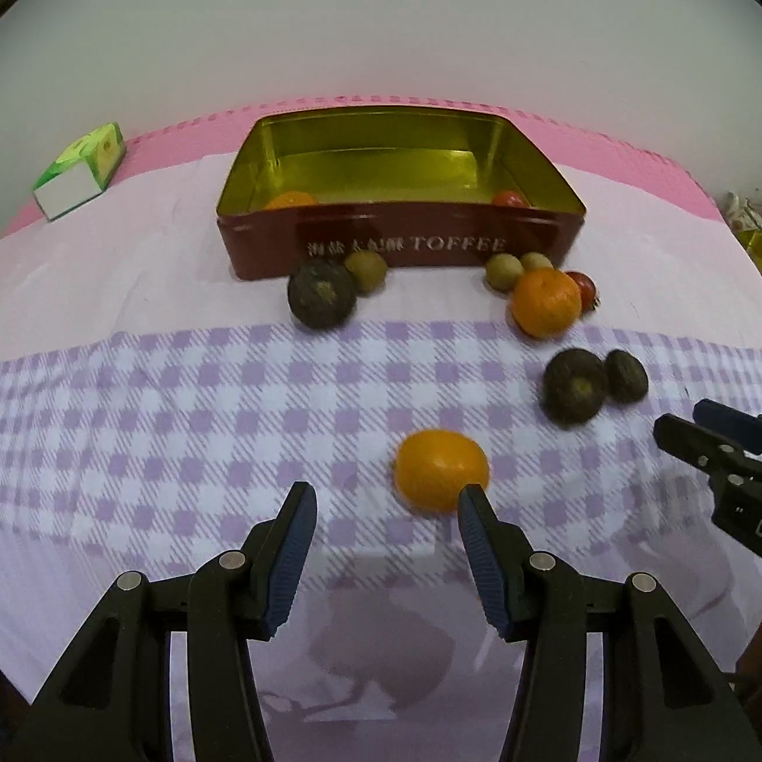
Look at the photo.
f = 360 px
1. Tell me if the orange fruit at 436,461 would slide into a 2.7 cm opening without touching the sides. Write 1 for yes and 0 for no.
0
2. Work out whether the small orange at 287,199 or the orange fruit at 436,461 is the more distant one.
The small orange
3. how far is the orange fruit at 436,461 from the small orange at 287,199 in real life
About 18.3 cm
